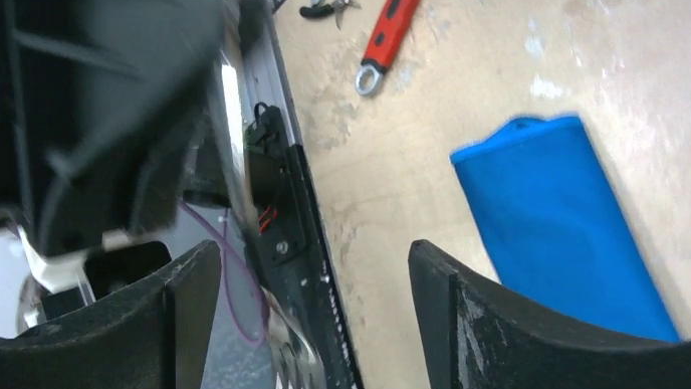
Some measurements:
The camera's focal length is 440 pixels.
remaining fingertip advance to the red-handled wrench at <393, 9> = 329 millimetres
left/right shift for the red-handled wrench at <393, 9> = 74 millimetres to the right
